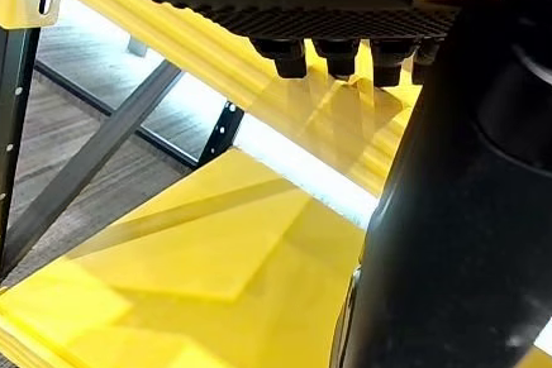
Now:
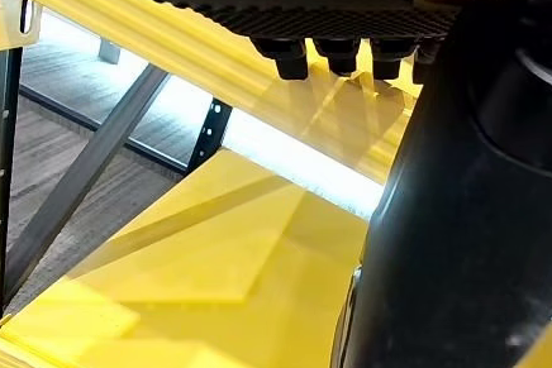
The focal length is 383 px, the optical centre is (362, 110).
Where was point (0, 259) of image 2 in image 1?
[1, 232]
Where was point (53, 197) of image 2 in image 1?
[61, 178]
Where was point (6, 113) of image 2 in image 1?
[20, 90]
